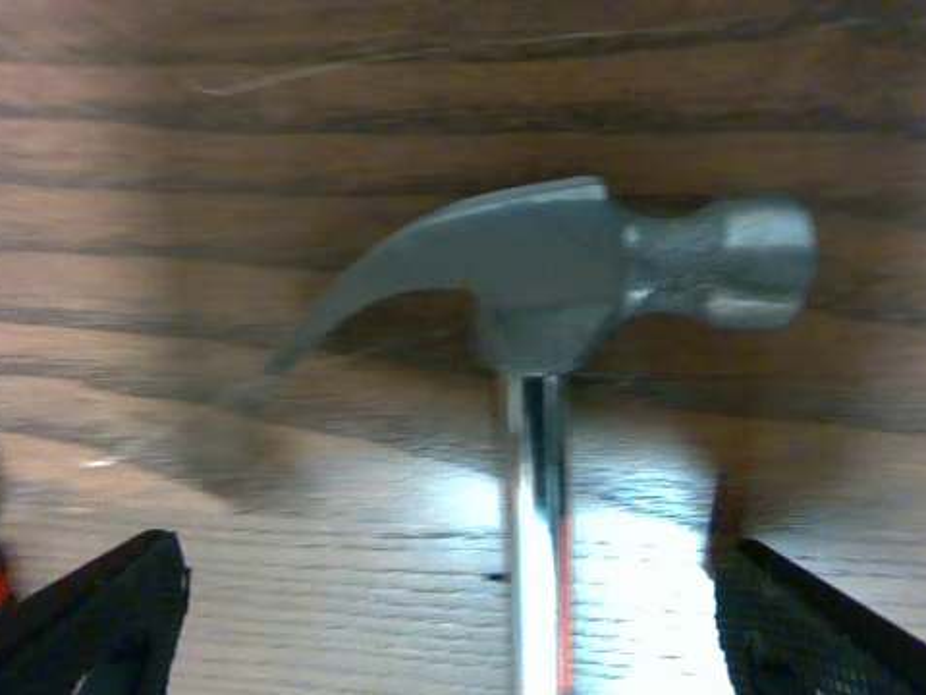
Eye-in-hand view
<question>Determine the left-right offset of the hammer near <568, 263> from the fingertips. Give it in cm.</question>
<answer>Right: 1.5 cm</answer>
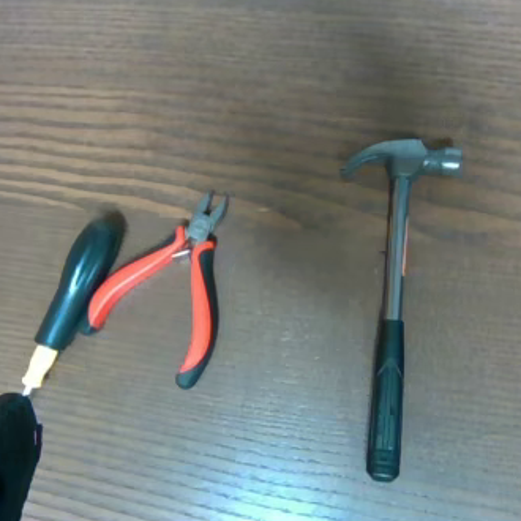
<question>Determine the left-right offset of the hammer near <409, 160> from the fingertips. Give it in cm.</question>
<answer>Right: 6.8 cm</answer>
